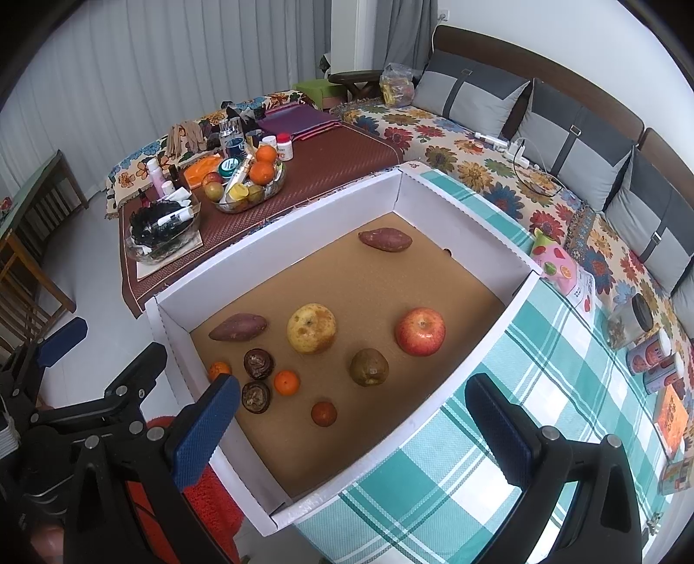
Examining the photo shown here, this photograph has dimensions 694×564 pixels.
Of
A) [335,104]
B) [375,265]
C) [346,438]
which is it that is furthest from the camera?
[335,104]

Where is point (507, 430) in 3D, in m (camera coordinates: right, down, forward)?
(0.054, 0.046, 0.073)

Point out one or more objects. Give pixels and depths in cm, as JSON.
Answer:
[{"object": "white cardboard box", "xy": [477, 243], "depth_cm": 40.2}]

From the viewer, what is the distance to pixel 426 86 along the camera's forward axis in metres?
1.06

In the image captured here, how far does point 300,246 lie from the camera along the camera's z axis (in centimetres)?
42.1

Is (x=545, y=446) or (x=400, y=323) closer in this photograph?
(x=545, y=446)

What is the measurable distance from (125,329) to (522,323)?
5.713ft

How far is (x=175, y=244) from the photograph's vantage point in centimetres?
53.1

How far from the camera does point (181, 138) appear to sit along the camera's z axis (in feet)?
2.64

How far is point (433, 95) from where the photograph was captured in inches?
41.56

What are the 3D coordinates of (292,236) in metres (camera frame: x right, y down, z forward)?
(-0.089, -0.094, 0.390)

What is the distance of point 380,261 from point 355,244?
0.06 meters

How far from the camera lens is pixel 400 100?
110.4 centimetres

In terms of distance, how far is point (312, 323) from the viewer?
331mm

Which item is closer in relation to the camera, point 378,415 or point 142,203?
point 378,415

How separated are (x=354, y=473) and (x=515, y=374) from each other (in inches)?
11.77

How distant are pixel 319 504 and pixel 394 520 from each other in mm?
140

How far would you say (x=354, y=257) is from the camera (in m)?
0.45
